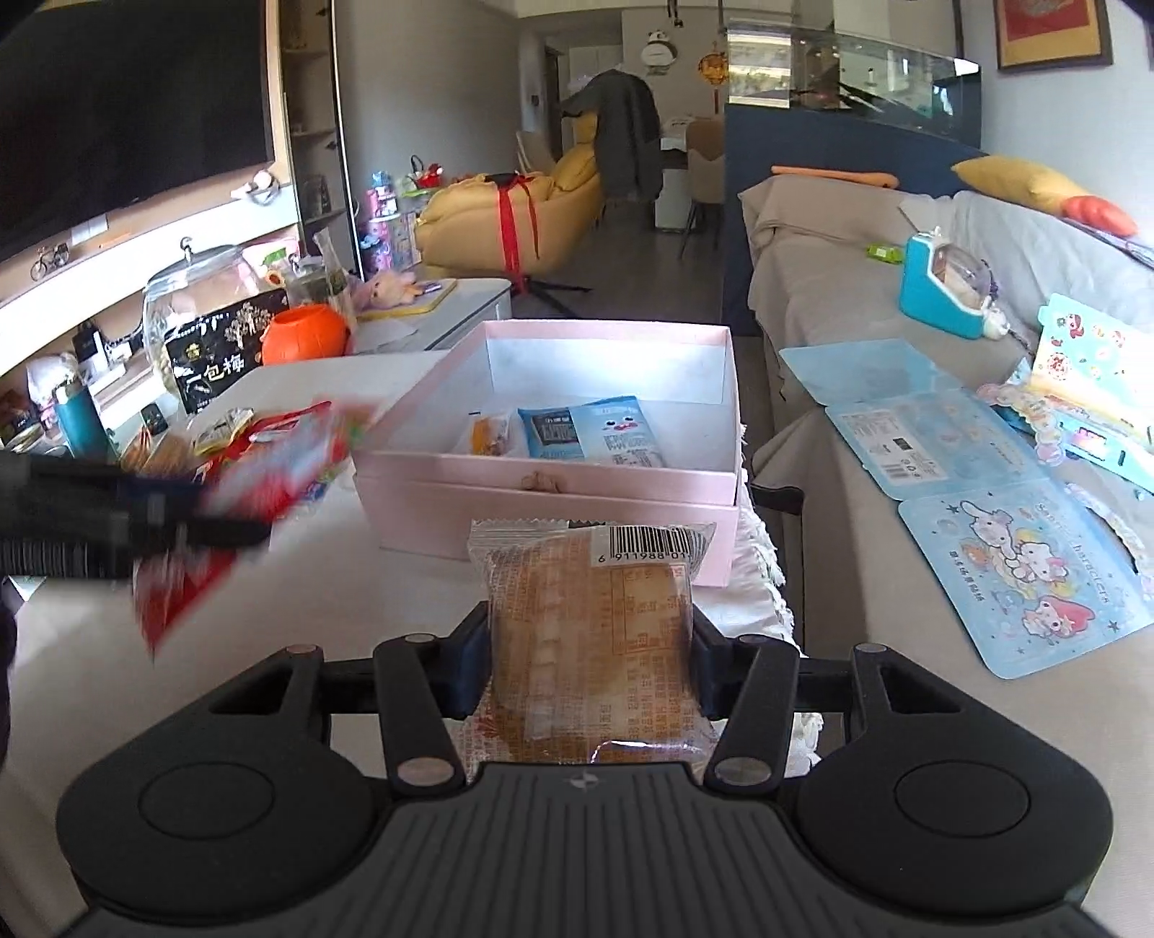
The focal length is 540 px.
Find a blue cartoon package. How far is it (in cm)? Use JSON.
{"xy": [603, 431], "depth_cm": 35.8}
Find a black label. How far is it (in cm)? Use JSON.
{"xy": [214, 350], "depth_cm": 72.6}
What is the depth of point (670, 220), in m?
3.645
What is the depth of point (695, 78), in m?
3.879
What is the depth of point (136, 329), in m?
1.574
